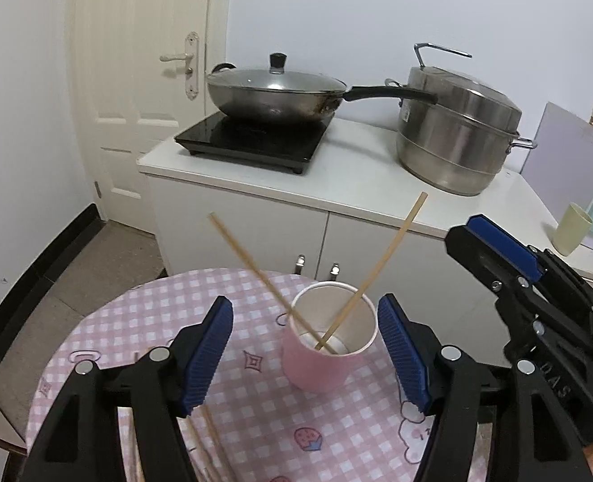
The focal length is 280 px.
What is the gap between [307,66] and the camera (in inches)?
28.19

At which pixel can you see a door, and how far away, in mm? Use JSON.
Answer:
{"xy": [140, 87], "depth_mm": 867}

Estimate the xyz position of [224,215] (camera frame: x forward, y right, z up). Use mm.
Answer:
(510, -136, 48)

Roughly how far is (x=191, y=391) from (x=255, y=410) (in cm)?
22.9

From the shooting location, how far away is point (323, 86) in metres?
0.505

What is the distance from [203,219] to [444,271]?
1.568ft

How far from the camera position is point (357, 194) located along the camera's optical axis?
0.465m

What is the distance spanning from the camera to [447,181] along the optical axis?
50.5 cm

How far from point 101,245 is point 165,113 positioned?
88.6 centimetres

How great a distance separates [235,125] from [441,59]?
615 mm

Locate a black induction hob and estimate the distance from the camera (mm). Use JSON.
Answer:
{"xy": [255, 142], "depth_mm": 497}

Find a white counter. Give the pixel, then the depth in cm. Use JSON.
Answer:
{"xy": [362, 176], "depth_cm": 51.8}

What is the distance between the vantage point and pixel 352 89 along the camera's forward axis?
44.9 centimetres

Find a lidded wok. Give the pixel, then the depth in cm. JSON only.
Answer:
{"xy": [273, 94], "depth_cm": 44.8}

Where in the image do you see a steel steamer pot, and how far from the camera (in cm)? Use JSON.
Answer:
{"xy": [456, 131], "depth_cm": 43.1}

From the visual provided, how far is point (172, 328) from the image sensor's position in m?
0.316

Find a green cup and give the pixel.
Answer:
[573, 234]

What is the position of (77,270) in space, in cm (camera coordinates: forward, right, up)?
(114.7, -118.5, -17.4)

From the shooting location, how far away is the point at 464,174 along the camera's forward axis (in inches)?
18.78

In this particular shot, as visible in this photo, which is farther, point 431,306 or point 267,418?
point 431,306

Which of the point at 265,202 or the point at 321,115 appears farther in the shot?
the point at 321,115

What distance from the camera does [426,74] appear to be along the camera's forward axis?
431mm

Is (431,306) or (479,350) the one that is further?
(479,350)
